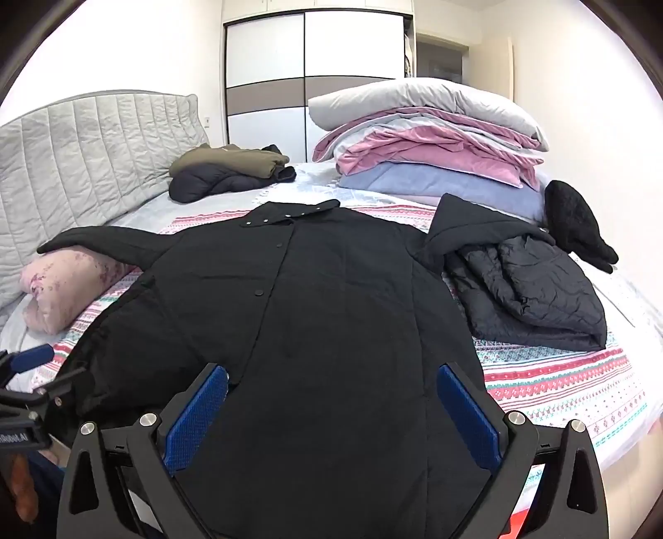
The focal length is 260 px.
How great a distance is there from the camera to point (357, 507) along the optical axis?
0.16 metres

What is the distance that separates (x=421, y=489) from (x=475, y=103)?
103.1cm

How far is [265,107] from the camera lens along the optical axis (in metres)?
1.75

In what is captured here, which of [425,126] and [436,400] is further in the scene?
[425,126]

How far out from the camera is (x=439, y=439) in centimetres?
21.4

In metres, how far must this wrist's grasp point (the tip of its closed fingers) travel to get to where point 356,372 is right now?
0.17

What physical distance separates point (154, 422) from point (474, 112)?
1039 mm

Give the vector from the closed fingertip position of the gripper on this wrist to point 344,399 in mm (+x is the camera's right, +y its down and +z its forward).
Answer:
(12, 85, 129)

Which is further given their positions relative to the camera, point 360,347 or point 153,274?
point 153,274

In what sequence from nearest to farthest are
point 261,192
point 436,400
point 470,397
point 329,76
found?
point 470,397 → point 436,400 → point 261,192 → point 329,76

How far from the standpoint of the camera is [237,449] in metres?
0.20

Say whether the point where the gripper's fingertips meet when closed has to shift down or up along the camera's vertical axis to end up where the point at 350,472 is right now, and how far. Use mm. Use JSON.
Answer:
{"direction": "down", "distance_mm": 134}

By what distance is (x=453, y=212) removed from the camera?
1.541 ft

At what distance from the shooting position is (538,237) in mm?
391

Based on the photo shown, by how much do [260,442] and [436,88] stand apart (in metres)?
1.03

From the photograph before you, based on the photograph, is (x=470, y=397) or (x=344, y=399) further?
(x=344, y=399)

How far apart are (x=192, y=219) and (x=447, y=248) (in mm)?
766

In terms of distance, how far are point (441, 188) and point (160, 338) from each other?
2.942ft

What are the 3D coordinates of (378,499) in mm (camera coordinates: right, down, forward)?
(42, 188, 166)

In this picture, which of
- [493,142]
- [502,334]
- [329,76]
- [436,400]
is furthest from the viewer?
[329,76]

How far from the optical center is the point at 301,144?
1940mm

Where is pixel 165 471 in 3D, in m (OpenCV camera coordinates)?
(-0.045, 0.050, 0.044)

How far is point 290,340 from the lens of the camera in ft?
1.07

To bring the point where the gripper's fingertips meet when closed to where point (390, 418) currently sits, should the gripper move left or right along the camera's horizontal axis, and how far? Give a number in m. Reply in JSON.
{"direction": "right", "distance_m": 0.060}

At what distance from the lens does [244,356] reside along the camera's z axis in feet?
0.97

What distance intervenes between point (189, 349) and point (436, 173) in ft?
2.86

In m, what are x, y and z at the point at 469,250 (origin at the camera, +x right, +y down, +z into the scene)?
(0.250, -0.067, 0.416)
